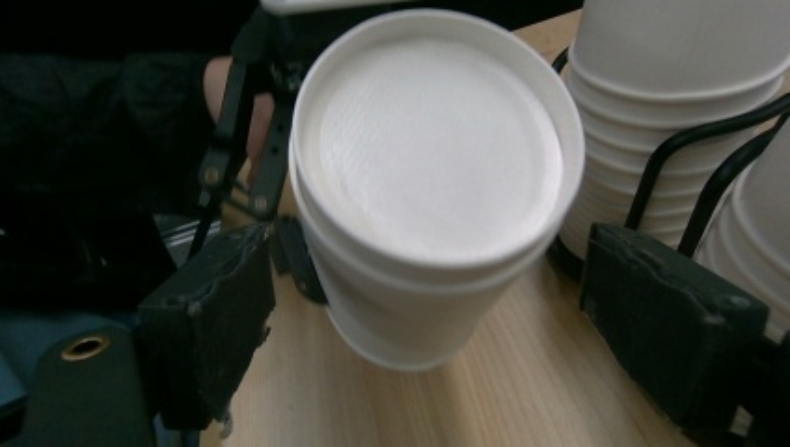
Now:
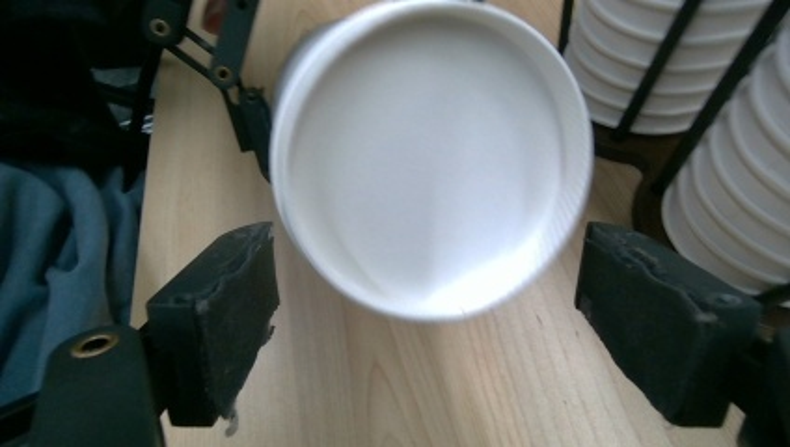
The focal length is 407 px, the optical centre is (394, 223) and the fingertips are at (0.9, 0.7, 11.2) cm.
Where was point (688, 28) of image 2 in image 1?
[666, 164]
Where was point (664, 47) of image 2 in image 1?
[646, 178]
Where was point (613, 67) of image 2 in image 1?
[609, 197]
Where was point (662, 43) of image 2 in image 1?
[643, 175]
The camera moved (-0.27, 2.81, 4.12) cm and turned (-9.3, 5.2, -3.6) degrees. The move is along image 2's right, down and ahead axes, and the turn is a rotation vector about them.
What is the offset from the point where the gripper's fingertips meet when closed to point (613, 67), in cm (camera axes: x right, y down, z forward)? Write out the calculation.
Same point in image 1: (609, 197)
Lens distortion: small
Corrected for the turn = (609, 197) rotated by (9.3, -5.2, 3.6) degrees = (571, 144)
Shift in y = 144 - 67 = 77 px
Pixels from centre = 144 - 223 = -79 px
Depth = (focal length · move down - pixels from centre · move ahead) / shift = (407 · 2.81 - (-79) · 4.12) / 77 = (1143.67 - (-325.48)) / 77 = 1469.15 / 77 = 19.1 cm
Right of the camera ≈ 10.5 cm
Down from the camera ≈ -7.3 cm
From the fingertips = (right, down, depth) - fingertips = (10.5, -7.3, 19.1) - (0.9, 0.7, 11.2) = (9.6, -8.0, 7.9) cm
If I closed now, would that point be between the fingertips? no
